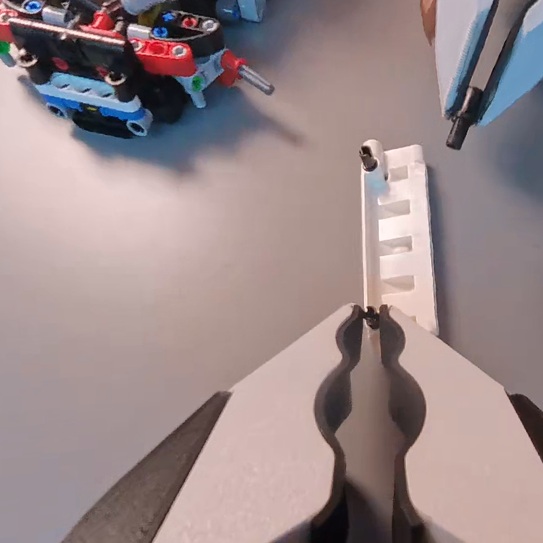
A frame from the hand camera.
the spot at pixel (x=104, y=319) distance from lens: 7.1 in
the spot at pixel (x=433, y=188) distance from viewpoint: 7.3 in
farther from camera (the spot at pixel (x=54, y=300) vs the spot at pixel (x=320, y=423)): the spot at pixel (x=54, y=300)
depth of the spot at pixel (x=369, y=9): 9.3 in
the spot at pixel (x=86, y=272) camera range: 7.5 in
